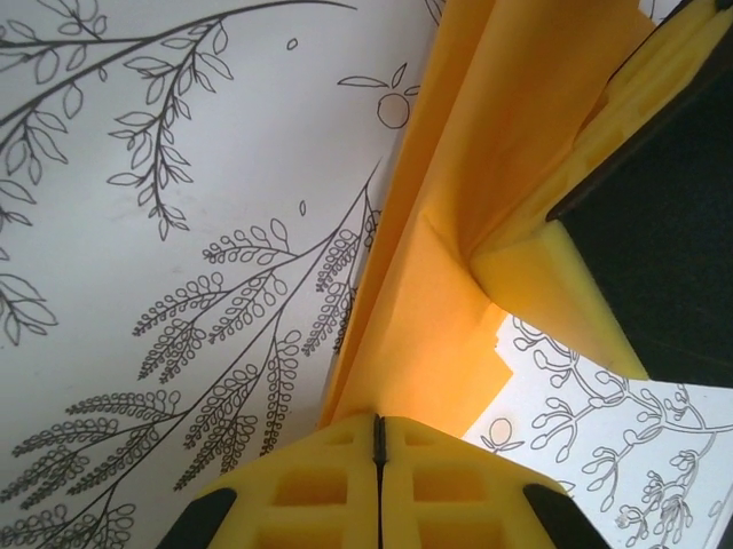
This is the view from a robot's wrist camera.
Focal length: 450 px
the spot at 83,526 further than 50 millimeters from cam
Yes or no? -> Yes
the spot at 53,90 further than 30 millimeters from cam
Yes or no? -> Yes
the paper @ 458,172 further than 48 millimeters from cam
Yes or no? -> Yes
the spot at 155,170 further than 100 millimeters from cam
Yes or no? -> No
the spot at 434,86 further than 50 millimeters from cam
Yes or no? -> Yes
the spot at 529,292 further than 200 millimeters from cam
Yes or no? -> No
